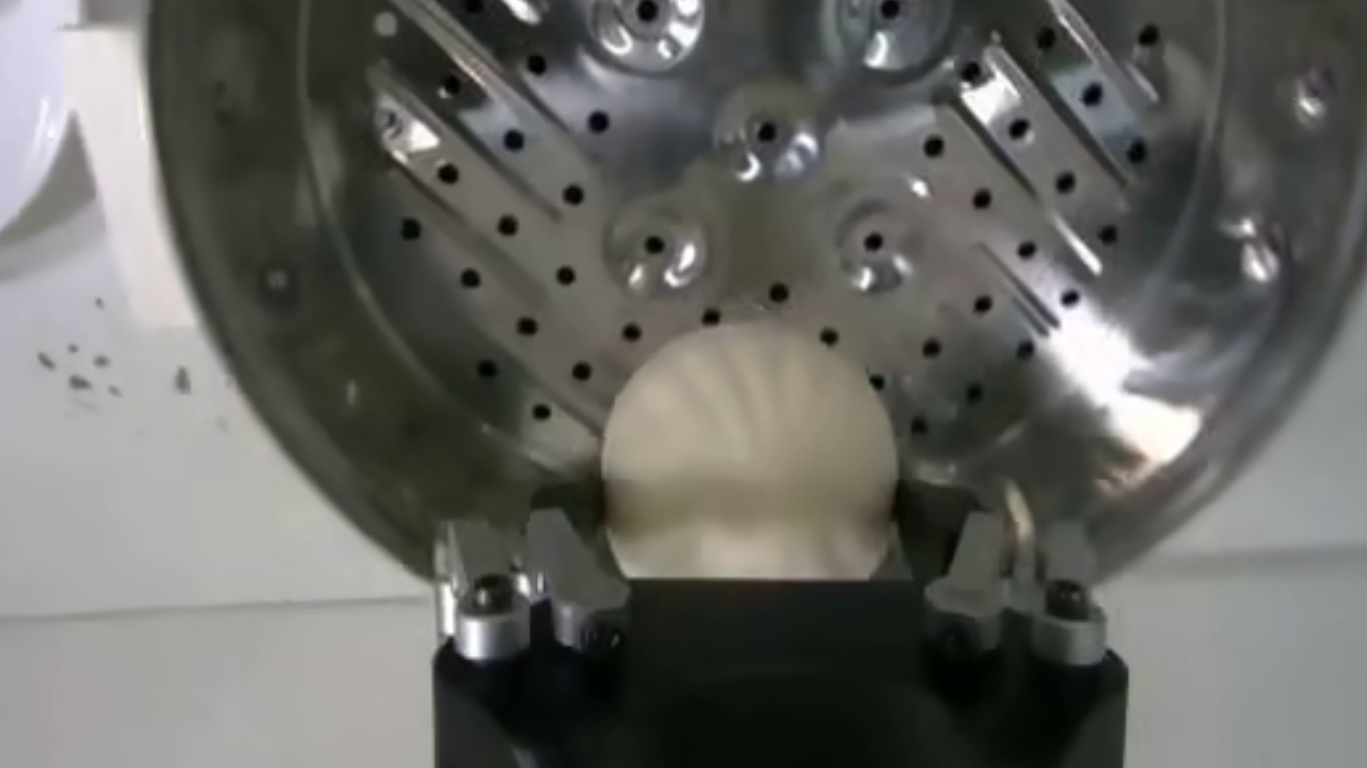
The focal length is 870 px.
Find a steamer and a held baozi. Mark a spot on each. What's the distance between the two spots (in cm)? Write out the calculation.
Steamer: at (766, 133), depth ≈ 27.2 cm
Held baozi: at (748, 456), depth ≈ 21.3 cm
Gap in the image plane ≈ 9.0 cm
Depth gap = 27.2 - 21.3 = 5.9 cm
Distance = sqrt(gap in the image plane^2 + depth gap^2) = sqrt(9.0^2 + 5.9^2) = 10.8 cm
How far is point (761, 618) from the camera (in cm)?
15.4
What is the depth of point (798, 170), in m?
0.276
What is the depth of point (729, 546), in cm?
21.2
